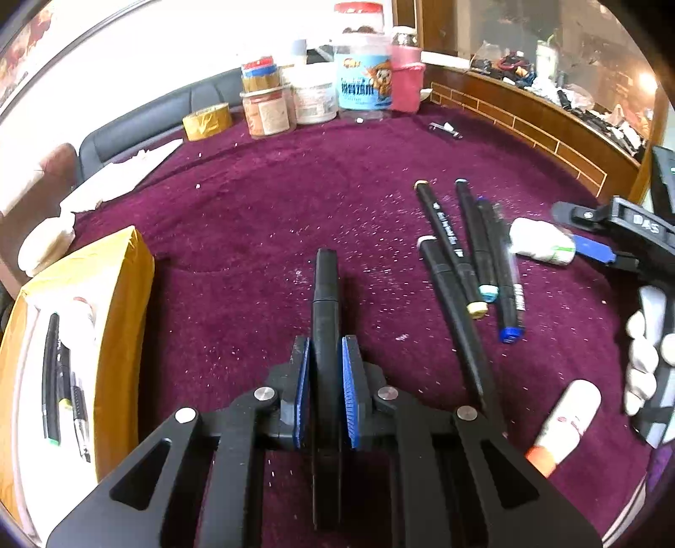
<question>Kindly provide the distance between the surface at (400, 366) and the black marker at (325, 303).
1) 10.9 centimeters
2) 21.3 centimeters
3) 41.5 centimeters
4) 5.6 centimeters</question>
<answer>4</answer>
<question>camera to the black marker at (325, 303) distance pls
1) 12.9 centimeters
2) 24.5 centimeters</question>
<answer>1</answer>
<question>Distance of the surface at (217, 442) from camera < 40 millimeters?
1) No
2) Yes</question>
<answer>1</answer>
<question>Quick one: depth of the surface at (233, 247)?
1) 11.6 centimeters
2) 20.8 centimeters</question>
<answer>2</answer>
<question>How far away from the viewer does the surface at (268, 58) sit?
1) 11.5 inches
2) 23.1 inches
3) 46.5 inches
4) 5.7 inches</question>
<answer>1</answer>
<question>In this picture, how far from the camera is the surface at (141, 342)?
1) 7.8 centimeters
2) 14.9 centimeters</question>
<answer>2</answer>
